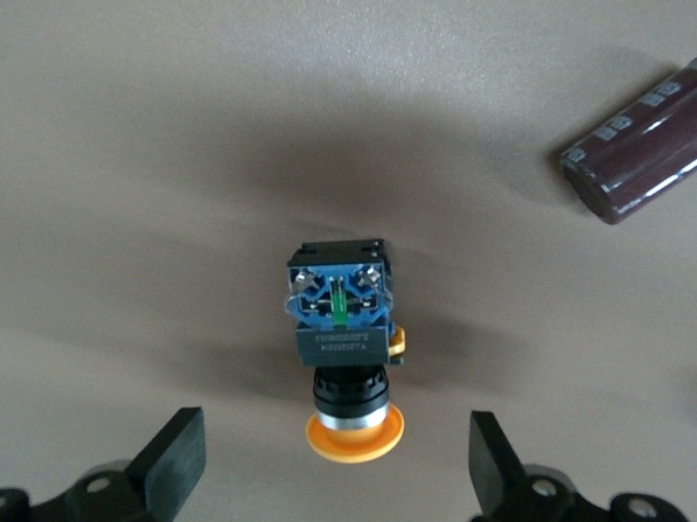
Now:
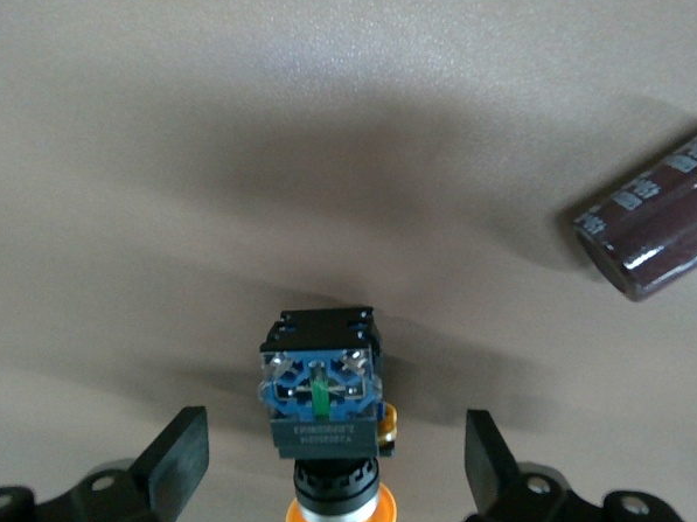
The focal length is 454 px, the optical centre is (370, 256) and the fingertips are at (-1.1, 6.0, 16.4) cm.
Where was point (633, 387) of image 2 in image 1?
[614, 313]
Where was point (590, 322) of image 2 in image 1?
[575, 252]
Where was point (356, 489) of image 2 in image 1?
[369, 395]
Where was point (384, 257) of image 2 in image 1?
[393, 194]
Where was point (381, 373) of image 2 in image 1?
[392, 290]
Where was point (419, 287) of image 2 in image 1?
[424, 221]
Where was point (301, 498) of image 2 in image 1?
[320, 404]
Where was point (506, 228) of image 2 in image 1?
[501, 166]
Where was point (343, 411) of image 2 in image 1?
[358, 321]
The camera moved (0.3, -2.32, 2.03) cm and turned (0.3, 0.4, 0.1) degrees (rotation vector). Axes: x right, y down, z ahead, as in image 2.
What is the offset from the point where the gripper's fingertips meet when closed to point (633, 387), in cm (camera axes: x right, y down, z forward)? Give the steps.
Same point in image 1: (614, 313)
Lens distortion: small
Without the rotation = (614, 313) rotated by (-0.3, -0.4, -0.1) degrees = (610, 315)
Shift in y = 315 - 387 = -72 px
Pixels from centre = 315 - 256 = 59 px
Depth = (focal length * move down - pixels from centre * move ahead) / shift = (454 * (-2.32) - 59 * 2.03) / (-72) = (-1053.28 - 119.77) / (-72) = -1173.05 / (-72) = 16.3 cm
Right of the camera = (x - centre x) * depth / focal length = (633 - 370) * 16.3 / 454 = 9.4 cm
Down from the camera = (y - centre y) * depth / focal length = (387 - 256) * 16.3 / 454 = 4.7 cm
Offset = (right, down, depth) - fingertips = (9.4, 4.7, 16.3) - (-1.1, 6.0, 16.4) = (10.5, -1.3, -0.1) cm
Between the fingers? no
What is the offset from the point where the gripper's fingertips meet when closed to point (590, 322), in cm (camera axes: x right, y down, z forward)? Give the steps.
Same point in image 1: (575, 252)
Lens distortion: small
Without the rotation = (575, 252) rotated by (-0.3, -0.4, -0.1) degrees = (571, 254)
Shift in y = 254 - 322 = -68 px
Pixels from centre = 254 - 256 = -2 px
Depth = (focal length * move down - pixels from centre * move ahead) / shift = (454 * (-2.32) - (-2) * 2.03) / (-68) = (-1053.28 - (-4.06)) / (-68) = -1049.22 / (-68) = 15.4 cm
Right of the camera = (x - centre x) * depth / focal length = (590 - 370) * 15.4 / 454 = 7.5 cm
Down from the camera = (y - centre y) * depth / focal length = (322 - 256) * 15.4 / 454 = 2.2 cm
Offset = (right, down, depth) - fingertips = (7.5, 2.2, 15.4) - (-1.1, 6.0, 16.4) = (8.6, -3.8, -1.0) cm
Between the fingers? no
